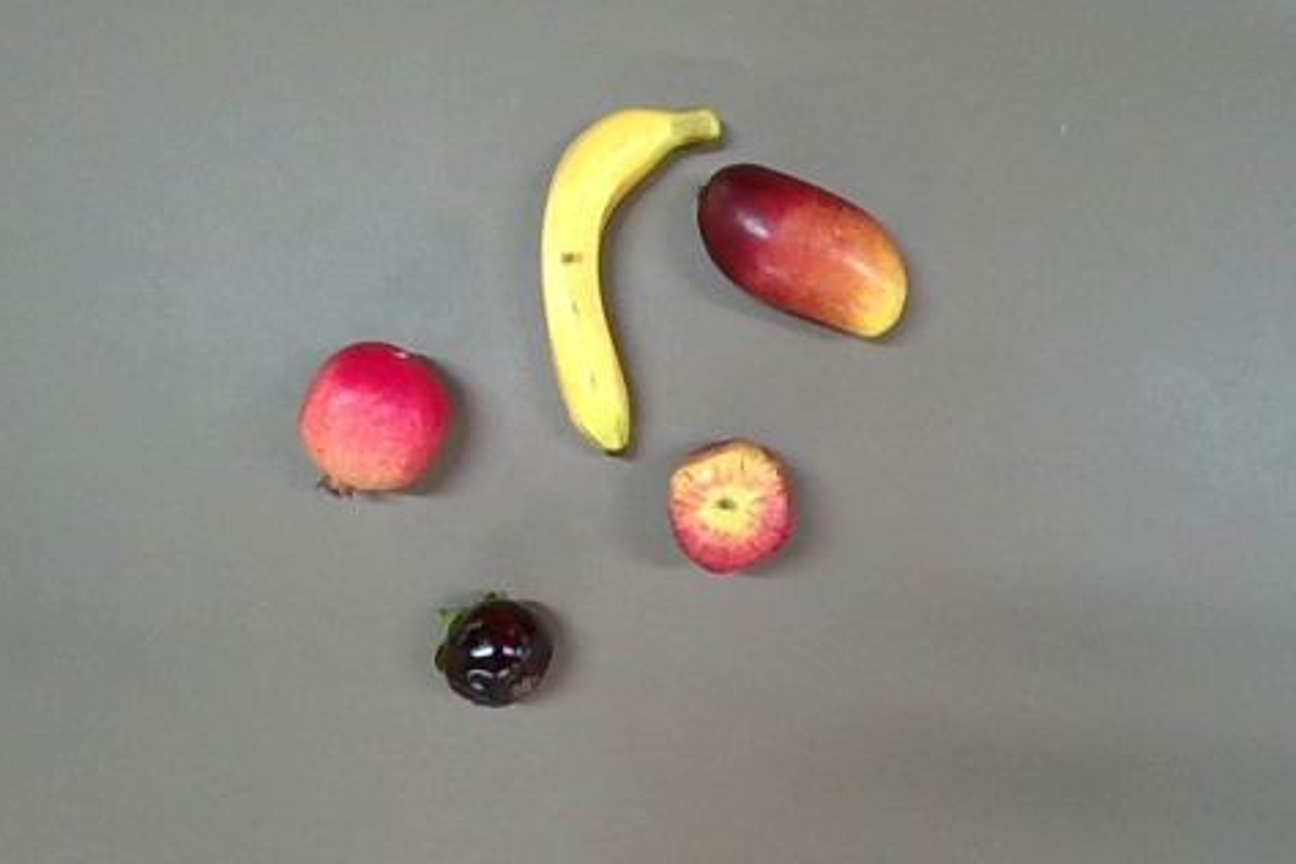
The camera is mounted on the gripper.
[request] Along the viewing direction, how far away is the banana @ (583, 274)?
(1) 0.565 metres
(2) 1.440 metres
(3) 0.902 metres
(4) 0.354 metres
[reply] (1) 0.565 metres
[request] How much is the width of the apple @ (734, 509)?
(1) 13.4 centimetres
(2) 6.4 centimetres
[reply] (2) 6.4 centimetres
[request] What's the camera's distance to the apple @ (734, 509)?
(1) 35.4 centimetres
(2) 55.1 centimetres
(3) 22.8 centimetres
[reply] (2) 55.1 centimetres
